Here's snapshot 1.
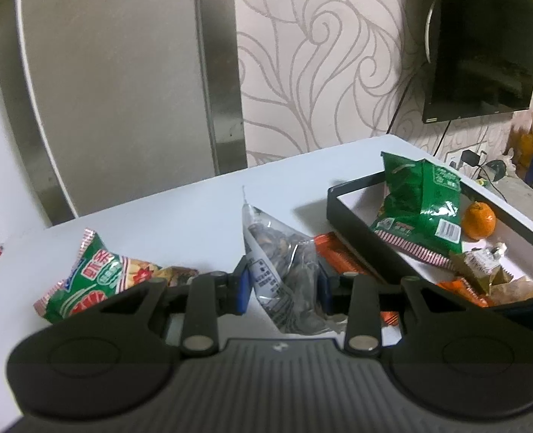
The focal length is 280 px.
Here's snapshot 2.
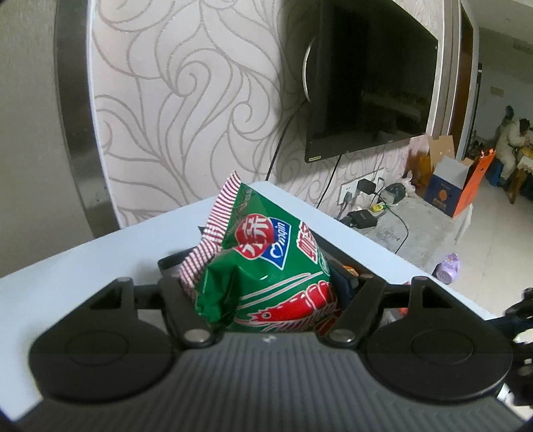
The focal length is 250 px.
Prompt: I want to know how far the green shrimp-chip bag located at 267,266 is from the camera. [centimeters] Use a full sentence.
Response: The distance from the camera to the green shrimp-chip bag located at 267,266 is 10 cm.

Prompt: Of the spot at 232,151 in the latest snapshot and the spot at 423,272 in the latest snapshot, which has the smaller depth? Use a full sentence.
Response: Out of the spot at 232,151 in the latest snapshot and the spot at 423,272 in the latest snapshot, closest to the camera is the spot at 423,272 in the latest snapshot.

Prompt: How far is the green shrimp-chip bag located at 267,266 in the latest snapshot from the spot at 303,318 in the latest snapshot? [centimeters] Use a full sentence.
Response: Taking depth into account, the green shrimp-chip bag located at 267,266 in the latest snapshot and the spot at 303,318 in the latest snapshot are 3 cm apart.

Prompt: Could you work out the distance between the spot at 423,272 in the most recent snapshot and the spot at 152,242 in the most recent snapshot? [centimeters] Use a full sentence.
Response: From the spot at 423,272 in the most recent snapshot to the spot at 152,242 in the most recent snapshot it is 37 cm.

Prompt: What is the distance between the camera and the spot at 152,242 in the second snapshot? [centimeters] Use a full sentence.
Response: The spot at 152,242 in the second snapshot appears at a camera distance of 31 cm.

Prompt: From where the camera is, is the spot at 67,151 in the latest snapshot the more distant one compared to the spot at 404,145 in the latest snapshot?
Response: no

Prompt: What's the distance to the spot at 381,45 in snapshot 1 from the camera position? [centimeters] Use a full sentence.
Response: Seen from the camera, the spot at 381,45 in snapshot 1 lies at a depth of 50 cm.

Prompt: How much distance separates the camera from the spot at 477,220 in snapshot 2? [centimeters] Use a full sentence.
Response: Seen from the camera, the spot at 477,220 in snapshot 2 lies at a depth of 186 cm.

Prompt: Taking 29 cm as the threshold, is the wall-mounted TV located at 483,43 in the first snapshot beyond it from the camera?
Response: yes

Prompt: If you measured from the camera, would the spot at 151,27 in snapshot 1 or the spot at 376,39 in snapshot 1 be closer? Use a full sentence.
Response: From the camera's viewpoint, the closer of the spot at 151,27 in snapshot 1 and the spot at 376,39 in snapshot 1 is the spot at 151,27 in snapshot 1.

